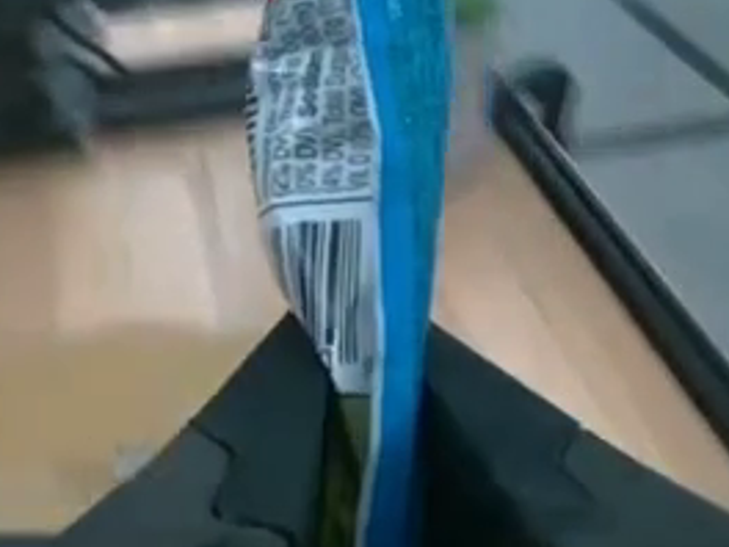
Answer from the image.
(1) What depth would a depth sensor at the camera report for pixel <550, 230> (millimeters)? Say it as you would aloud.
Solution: six hundred fifteen millimetres
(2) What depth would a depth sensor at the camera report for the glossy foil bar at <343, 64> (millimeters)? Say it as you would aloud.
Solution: ninety millimetres
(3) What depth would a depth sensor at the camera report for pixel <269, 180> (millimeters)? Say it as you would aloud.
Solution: ninety-three millimetres
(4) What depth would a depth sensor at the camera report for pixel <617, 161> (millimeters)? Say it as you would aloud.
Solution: two thousand one hundred ninety-eight millimetres
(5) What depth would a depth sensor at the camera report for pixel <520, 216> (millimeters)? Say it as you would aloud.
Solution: six hundred twenty-four millimetres
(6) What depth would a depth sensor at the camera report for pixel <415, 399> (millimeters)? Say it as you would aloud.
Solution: eighty-seven millimetres
